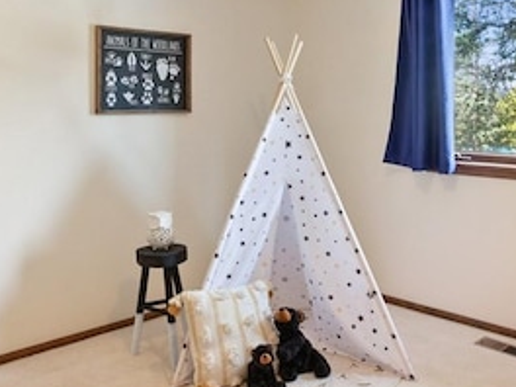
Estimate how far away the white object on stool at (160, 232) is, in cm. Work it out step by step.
Edge pixels: (160, 210), (160, 249)
Actual size across the view: about 19.9 cm
Apparent size = 249 - 210 = 39 px
Focal length: about 610 px
Depth = focal length * actual size / apparent size = 610 * 19.9 / 39 = 311.3 cm
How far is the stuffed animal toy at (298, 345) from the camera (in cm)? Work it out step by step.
Edge pixels: (289, 307), (289, 382)
Actual size across the view: about 34.7 cm
Apparent size = 382 - 307 = 75 px
Depth = focal length * actual size / apparent size = 610 * 34.7 / 75 = 282.2 cm
